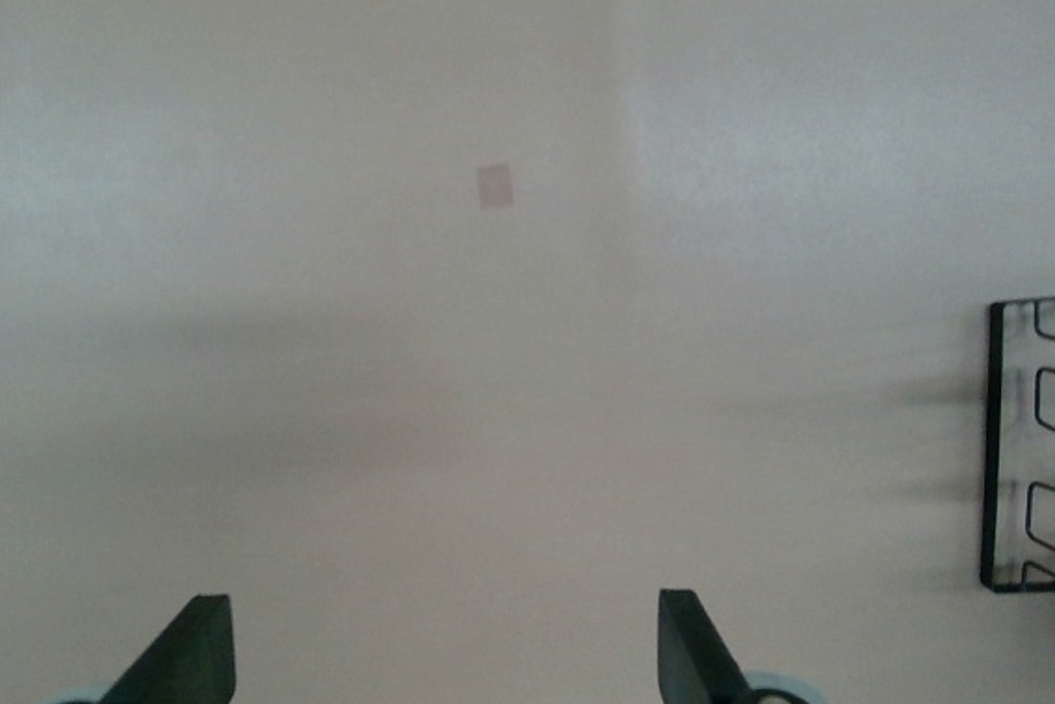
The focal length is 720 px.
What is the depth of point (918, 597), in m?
0.559
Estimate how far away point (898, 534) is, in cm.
55.2
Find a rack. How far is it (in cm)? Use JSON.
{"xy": [1009, 437], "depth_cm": 53.9}
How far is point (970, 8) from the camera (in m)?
0.496
